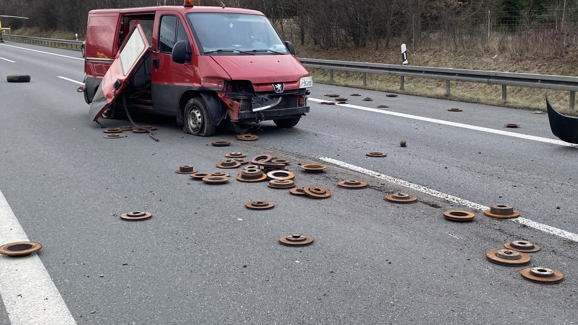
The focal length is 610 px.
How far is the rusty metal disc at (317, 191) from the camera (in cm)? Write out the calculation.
Edge pixels: (303, 190), (331, 194)
Real size ~ 26.8 cm
Size in pixels = sqrt((331 - 303)**2 + (194 - 190)**2) = 28 px
Depth = focal length * real size / size in pixels = 610 * 26.8 / 28 = 583.9 cm
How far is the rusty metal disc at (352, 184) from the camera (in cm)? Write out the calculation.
Edge pixels: (337, 184), (367, 184)
Real size ~ 30.3 cm
Size in pixels = 367 - 337 = 30 px
Depth = focal length * real size / size in pixels = 610 * 30.3 / 30 = 616.1 cm
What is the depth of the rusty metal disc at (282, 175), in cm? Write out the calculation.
Edge pixels: (266, 174), (294, 174)
Real size ~ 30.3 cm
Size in pixels = 294 - 266 = 28 px
Depth = focal length * real size / size in pixels = 610 * 30.3 / 28 = 660.1 cm
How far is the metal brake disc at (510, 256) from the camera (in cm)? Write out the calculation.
Edge pixels: (485, 254), (530, 260)
Real size ~ 30.8 cm
Size in pixels = sqrt((530 - 485)**2 + (260 - 254)**2) = 45 px
Depth = focal length * real size / size in pixels = 610 * 30.8 / 45 = 417.5 cm
